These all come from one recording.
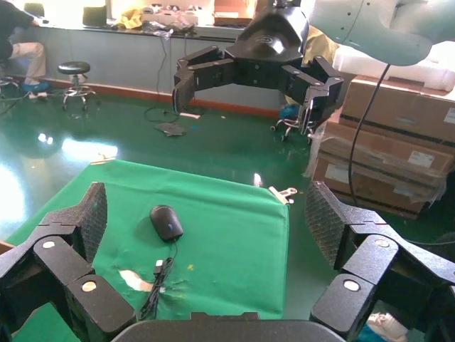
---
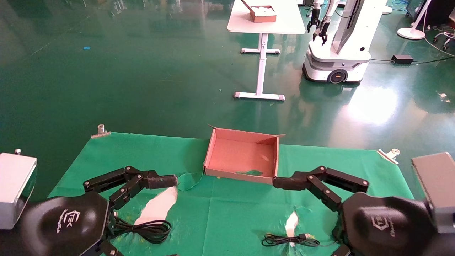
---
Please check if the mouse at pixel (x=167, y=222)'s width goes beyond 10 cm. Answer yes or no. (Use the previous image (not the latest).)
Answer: No
